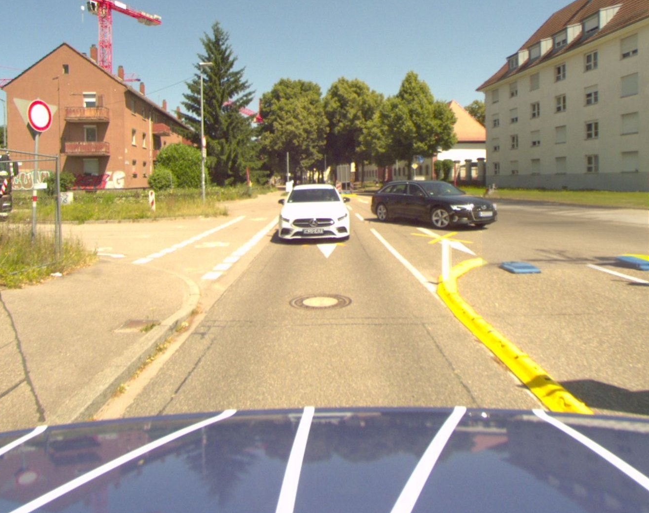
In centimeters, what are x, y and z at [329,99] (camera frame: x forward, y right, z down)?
(6413, 57, -2346)

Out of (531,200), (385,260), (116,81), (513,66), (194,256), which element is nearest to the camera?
(385,260)

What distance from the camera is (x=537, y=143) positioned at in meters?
42.1

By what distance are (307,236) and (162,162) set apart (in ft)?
110

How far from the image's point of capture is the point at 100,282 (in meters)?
7.46

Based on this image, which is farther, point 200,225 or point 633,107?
point 633,107

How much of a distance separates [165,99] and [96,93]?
34.4 m

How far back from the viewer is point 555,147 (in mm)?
39395

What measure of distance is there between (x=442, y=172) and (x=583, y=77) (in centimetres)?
3183

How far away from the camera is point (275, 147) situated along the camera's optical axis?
2307 inches

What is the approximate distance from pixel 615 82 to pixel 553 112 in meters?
7.30

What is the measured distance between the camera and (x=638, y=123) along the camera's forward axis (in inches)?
1203

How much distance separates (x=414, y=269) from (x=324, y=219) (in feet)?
11.0

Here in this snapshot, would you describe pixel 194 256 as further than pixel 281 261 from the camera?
Yes

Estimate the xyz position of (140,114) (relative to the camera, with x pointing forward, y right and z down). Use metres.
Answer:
(39.35, -17.23, -13.07)

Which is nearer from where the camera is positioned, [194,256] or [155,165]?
[194,256]

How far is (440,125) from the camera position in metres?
40.0

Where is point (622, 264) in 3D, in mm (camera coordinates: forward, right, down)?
(7487, 4780, 85)

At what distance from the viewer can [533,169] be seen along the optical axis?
4300cm

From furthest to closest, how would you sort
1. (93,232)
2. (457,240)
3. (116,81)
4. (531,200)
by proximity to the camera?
(116,81)
(531,200)
(93,232)
(457,240)

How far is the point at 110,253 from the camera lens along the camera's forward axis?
1105 centimetres

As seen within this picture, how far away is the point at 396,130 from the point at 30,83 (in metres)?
31.0

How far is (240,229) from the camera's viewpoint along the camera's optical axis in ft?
50.9
